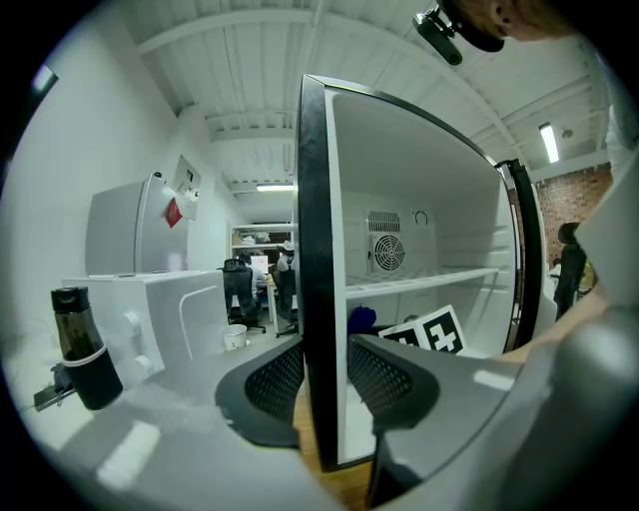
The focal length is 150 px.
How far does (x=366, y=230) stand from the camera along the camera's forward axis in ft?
1.078

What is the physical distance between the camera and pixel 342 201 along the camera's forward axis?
0.316 metres

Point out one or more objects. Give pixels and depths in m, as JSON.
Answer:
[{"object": "door", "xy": [317, 249], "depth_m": 0.098}]

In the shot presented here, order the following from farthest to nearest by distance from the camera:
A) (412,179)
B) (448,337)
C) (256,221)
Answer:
(256,221)
(412,179)
(448,337)

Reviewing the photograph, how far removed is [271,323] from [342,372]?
2745mm

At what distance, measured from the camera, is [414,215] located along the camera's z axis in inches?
14.08

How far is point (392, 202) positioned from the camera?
34.3cm

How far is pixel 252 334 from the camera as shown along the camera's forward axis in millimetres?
1992

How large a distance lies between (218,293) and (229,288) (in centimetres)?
173.0

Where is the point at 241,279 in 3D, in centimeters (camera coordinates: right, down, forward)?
(-111.1, 27.6, 183.1)

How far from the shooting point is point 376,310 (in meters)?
0.333

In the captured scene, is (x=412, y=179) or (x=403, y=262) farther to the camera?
(x=403, y=262)

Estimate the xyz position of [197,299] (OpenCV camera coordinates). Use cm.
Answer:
(-28.2, 9.0, 26.7)

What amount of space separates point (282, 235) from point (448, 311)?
12.293 feet

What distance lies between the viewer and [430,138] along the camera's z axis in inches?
5.69

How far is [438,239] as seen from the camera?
36.1 cm

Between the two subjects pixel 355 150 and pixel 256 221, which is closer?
pixel 355 150

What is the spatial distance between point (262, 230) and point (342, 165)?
3529 mm
